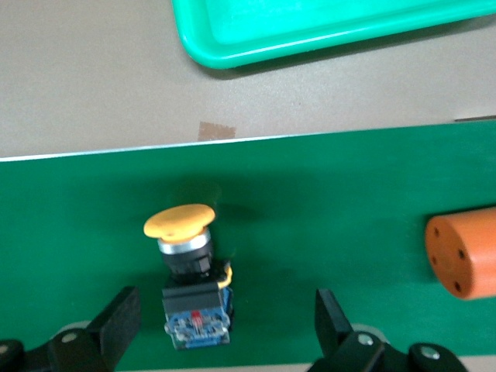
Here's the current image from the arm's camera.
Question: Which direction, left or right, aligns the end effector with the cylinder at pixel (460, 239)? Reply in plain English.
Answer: From the hand's current position, the cylinder at pixel (460, 239) is to the right.

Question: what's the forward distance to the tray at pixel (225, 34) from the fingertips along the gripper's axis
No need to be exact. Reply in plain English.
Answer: Depth-wise, along the approach, the tray at pixel (225, 34) lies in front of the fingers by 3 inches.

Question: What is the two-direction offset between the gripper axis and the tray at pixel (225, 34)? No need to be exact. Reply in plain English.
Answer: The gripper is lined up with the tray at pixel (225, 34) once it moves 0 inches left and 7 inches up.

